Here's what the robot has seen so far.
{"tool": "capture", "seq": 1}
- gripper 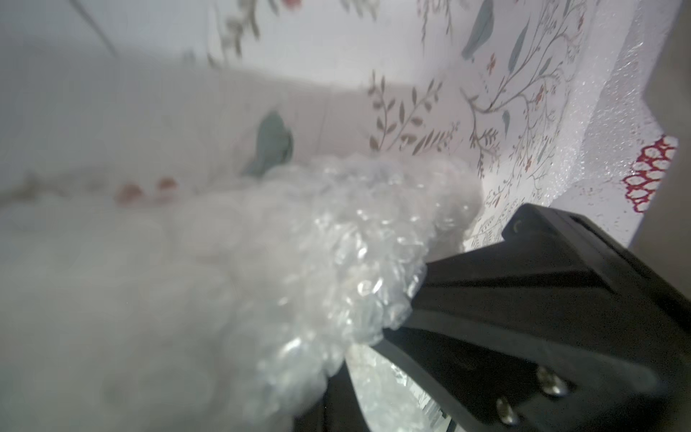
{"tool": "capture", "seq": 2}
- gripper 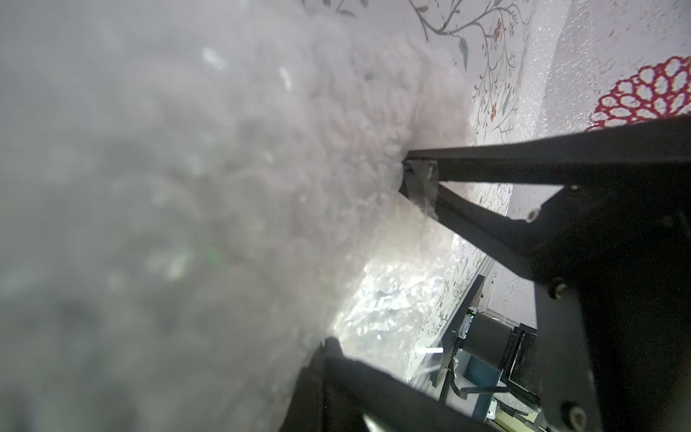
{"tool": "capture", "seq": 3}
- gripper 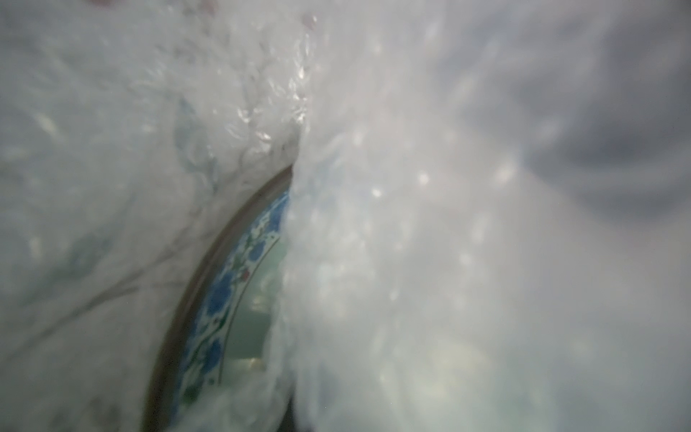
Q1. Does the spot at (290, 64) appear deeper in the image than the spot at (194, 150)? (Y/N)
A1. Y

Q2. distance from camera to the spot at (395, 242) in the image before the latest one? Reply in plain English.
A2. About 13.1 cm.

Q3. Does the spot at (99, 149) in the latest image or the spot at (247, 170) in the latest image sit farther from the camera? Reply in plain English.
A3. The spot at (247, 170) in the latest image is the more distant one.

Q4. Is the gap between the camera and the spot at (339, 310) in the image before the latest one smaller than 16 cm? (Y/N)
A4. Y

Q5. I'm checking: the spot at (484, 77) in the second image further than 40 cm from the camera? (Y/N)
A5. N

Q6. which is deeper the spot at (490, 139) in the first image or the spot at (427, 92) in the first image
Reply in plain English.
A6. The farther one is the spot at (490, 139) in the first image.

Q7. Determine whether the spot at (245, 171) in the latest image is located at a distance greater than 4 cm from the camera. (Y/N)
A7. Y

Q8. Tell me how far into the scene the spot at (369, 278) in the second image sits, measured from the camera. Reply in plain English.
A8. About 12.5 cm.

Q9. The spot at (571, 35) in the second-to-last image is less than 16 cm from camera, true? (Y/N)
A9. N

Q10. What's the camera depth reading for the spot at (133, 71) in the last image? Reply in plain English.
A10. That's 6.0 cm.

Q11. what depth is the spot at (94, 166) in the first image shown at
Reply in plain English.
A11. That's 4.4 cm.

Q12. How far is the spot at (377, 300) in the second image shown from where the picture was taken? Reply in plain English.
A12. 13.6 cm, roughly.

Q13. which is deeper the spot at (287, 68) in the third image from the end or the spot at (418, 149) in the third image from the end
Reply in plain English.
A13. It's the spot at (418, 149) in the third image from the end.

